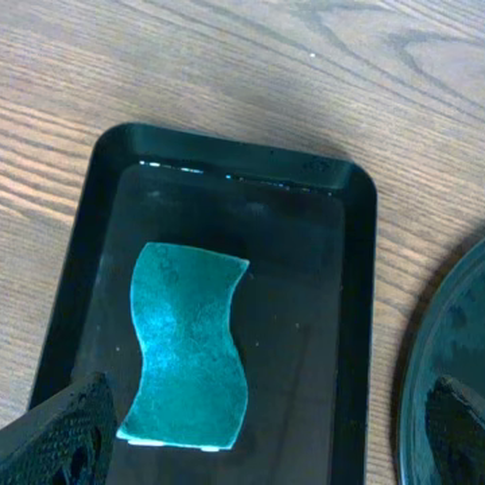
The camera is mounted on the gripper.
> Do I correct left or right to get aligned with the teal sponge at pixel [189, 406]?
left
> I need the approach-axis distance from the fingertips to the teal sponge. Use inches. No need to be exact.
approximately 4 in
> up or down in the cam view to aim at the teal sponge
down
